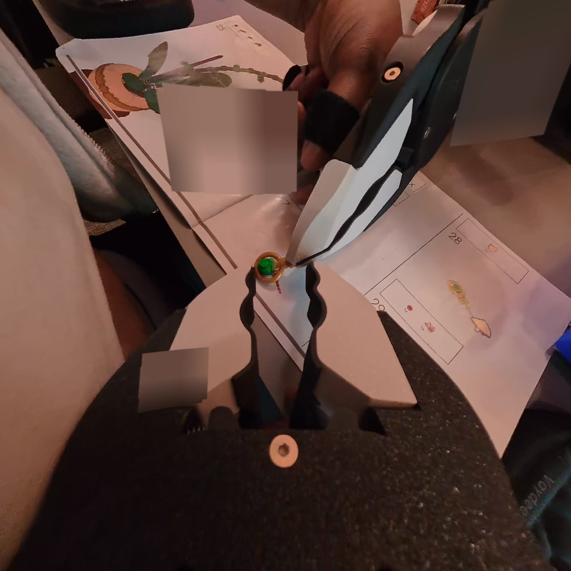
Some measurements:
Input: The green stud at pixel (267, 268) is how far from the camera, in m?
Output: It's roughly 0.140 m from the lens.
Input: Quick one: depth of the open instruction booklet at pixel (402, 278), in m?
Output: Close to 0.158 m.
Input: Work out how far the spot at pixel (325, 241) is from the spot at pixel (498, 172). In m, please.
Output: Close to 0.196 m.
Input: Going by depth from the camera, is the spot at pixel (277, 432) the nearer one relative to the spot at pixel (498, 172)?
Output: yes
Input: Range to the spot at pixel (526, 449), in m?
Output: It's 0.112 m away.
